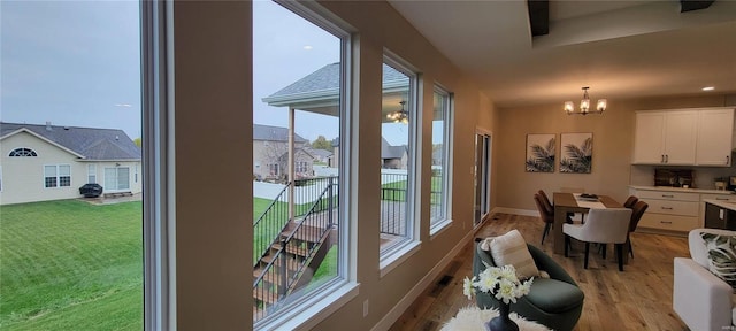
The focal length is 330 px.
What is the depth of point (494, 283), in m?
1.472
